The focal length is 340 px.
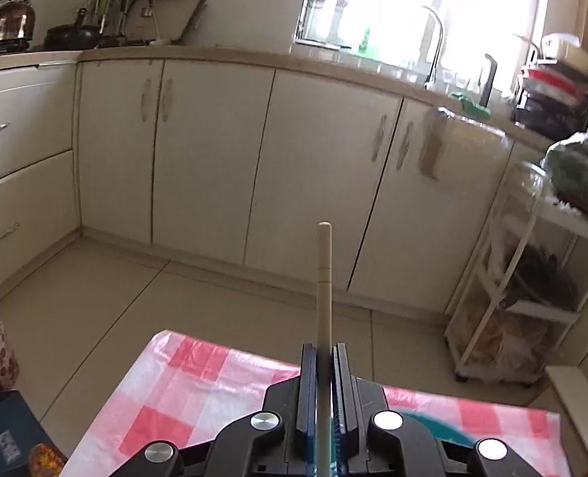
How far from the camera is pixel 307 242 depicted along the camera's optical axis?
3.682 feet

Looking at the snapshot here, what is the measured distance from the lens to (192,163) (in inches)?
42.02

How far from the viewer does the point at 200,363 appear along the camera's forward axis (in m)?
0.34

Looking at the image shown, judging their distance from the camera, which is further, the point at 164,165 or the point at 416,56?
the point at 416,56

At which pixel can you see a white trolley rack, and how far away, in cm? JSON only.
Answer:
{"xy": [530, 285], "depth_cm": 83.0}

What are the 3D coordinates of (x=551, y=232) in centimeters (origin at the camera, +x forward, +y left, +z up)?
(89.9, -85.6, 3.9)

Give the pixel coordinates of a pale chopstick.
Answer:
(324, 290)

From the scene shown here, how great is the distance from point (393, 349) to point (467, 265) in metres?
0.38

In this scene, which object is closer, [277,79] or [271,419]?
[271,419]

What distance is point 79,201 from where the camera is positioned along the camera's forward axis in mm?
1202

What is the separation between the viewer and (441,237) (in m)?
1.02

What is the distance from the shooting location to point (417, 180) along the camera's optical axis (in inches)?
38.04

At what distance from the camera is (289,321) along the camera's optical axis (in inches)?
43.01

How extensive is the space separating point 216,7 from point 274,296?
132.8cm

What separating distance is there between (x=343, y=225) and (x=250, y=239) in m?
0.32

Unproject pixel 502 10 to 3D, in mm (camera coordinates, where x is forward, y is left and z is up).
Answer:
(1138, -964, 1143)

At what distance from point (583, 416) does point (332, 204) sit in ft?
3.10

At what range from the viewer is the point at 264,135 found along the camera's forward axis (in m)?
1.00

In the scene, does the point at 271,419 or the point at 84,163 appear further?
the point at 84,163
